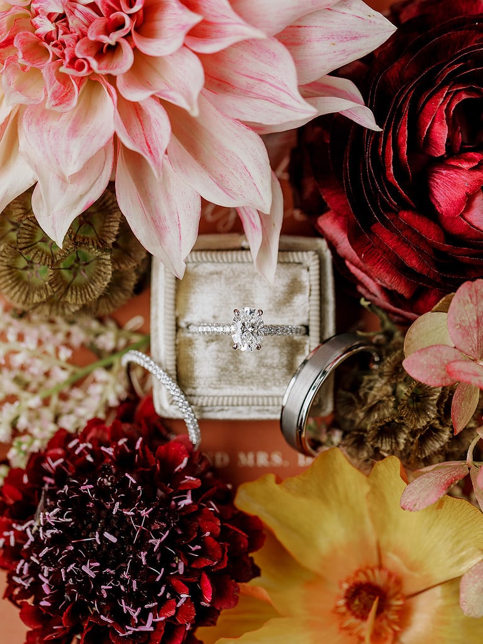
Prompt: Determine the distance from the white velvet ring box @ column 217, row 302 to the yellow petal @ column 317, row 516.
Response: From the white velvet ring box @ column 217, row 302 to the yellow petal @ column 317, row 516 it is 62 mm.

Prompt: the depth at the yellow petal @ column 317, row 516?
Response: The picture puts the yellow petal @ column 317, row 516 at a depth of 243 mm.

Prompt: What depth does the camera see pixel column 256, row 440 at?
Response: Looking through the camera, pixel column 256, row 440 is about 269 mm away.

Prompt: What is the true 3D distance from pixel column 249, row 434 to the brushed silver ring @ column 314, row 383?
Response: The distance from pixel column 249, row 434 to the brushed silver ring @ column 314, row 383 is 40 mm.

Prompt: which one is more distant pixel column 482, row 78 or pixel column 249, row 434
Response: In terms of distance to the camera, between pixel column 482, row 78 and pixel column 249, row 434 the larger belongs to pixel column 249, row 434.

